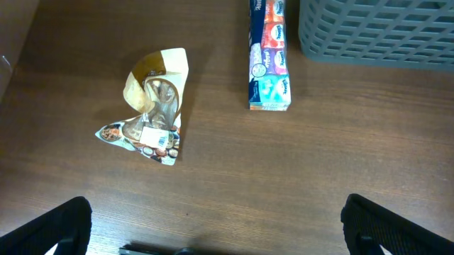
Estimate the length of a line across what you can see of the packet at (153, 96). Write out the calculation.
Physical size ≈ 19.9 cm
Endpoints: (134, 150), (172, 49)
Size in the image = √((172 − 134)² + (150 − 49)²) = 108 px
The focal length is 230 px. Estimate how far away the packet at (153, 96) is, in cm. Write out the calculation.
Distance = focal length × physical size ÷ size in the image = 230 × 19.9 ÷ 108 = 42.4 cm
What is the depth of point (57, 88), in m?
0.50
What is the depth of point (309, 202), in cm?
40.6
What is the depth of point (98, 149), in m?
0.46
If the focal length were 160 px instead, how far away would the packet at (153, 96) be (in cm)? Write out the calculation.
Distance = focal length × physical size ÷ size in the image = 160 × 19.9 ÷ 108 = 29.5 cm
